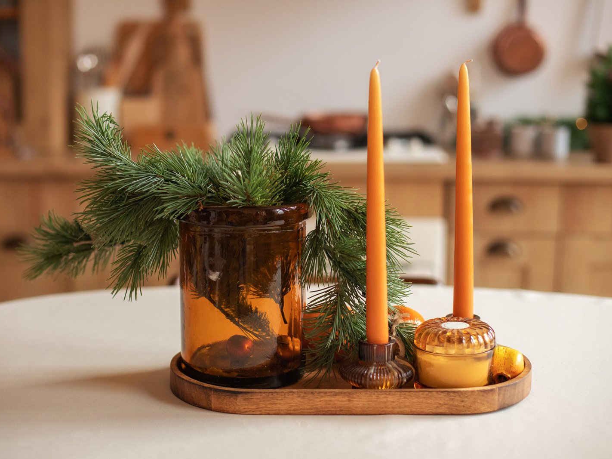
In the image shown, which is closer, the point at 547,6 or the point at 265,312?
the point at 265,312

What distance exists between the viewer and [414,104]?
99.7 inches

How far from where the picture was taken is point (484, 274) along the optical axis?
82.2 inches

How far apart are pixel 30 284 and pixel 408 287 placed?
5.99ft

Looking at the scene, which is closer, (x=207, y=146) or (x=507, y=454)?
(x=507, y=454)

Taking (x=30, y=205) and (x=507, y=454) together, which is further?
(x=30, y=205)

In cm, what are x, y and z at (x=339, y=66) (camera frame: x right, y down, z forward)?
(12, -61, 254)

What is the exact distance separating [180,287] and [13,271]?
5.80 ft

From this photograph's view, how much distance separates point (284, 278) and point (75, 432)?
207 mm

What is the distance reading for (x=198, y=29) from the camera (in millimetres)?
2473

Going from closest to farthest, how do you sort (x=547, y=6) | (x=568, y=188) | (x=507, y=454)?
(x=507, y=454)
(x=568, y=188)
(x=547, y=6)

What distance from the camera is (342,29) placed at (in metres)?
2.52

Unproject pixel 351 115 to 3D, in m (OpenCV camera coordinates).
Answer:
(0.15, -0.38, 2.27)

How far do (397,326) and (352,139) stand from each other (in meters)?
1.67

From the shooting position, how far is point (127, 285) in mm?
648

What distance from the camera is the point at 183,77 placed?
2.44 meters

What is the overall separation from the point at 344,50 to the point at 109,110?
0.88 m

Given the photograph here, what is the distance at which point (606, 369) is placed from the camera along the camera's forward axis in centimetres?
67

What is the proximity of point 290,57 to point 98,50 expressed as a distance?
71 cm

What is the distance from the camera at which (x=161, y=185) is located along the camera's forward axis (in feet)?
1.86

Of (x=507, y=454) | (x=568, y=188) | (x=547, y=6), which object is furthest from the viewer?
(x=547, y=6)

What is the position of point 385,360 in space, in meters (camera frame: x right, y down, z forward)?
(0.07, 0.11, 0.57)

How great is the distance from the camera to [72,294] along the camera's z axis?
951 mm
